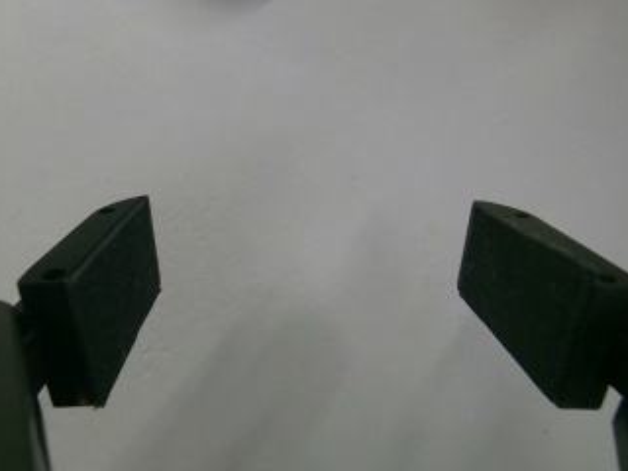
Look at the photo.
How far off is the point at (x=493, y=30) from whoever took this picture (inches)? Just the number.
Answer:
8.1
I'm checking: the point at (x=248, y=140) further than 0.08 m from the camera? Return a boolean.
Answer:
true
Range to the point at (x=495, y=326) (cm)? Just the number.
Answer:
9.7
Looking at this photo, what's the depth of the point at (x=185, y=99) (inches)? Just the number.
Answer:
7.4
